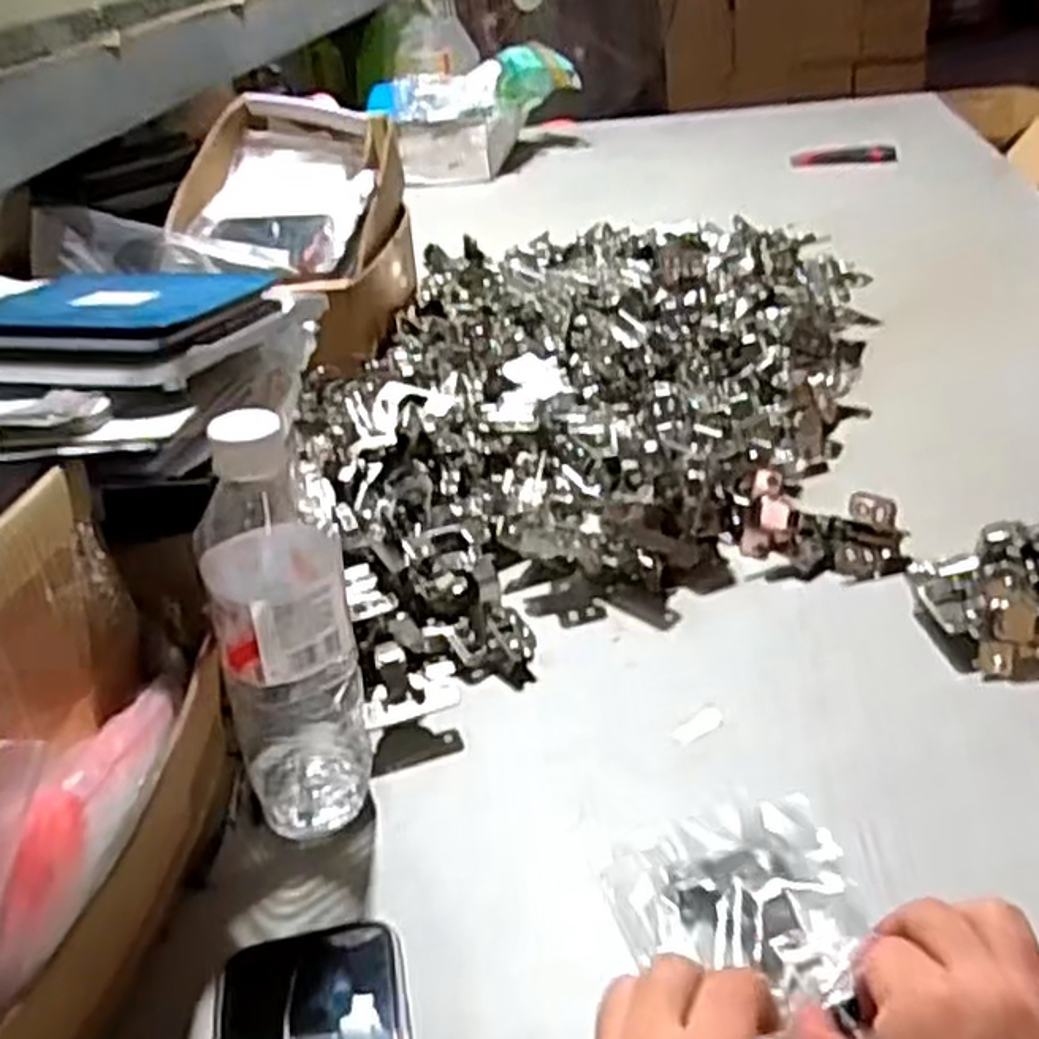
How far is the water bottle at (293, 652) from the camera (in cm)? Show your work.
Edges: (232, 411), (330, 837)
Real span: about 21.8 cm
Span in the image = sqrt((330 - 232)^2 + (837 - 411)^2) = 437 px
Focal length: about 1050 px
Distance = focal length * real span / span in the image = 1050 * 21.8 / 437 = 52.4 cm
